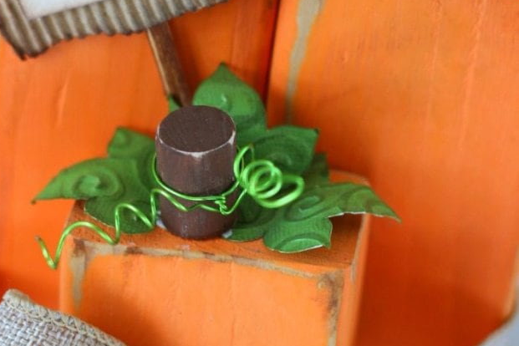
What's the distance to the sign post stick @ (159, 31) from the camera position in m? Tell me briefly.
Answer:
Looks like 0.532m.
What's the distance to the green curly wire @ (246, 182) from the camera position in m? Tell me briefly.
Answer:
Looks like 0.499m.
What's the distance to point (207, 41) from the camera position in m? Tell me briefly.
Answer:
Looks like 0.551m.
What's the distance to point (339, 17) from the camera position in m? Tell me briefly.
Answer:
Looks like 0.530m.
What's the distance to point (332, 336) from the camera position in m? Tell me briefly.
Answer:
Looks like 0.508m.
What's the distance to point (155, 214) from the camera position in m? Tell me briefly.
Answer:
Looks like 0.511m.
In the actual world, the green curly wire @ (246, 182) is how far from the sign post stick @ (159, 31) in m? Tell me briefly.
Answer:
Looks like 0.064m.
